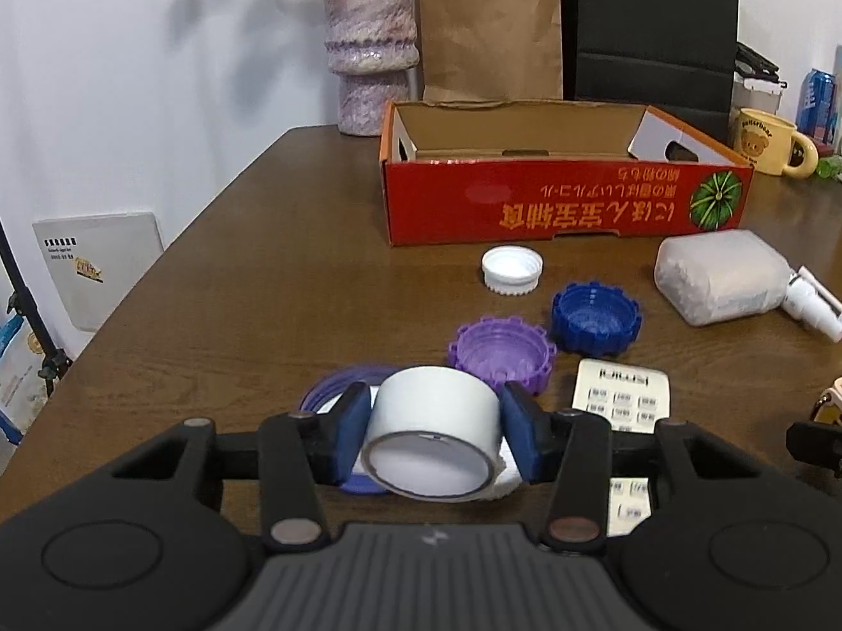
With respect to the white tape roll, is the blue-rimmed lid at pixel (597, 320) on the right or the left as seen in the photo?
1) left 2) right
2)
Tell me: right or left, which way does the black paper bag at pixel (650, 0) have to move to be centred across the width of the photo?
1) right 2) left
2)
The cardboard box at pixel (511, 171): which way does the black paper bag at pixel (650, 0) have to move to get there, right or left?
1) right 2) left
2)
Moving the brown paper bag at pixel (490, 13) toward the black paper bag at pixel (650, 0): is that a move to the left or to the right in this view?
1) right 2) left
1)
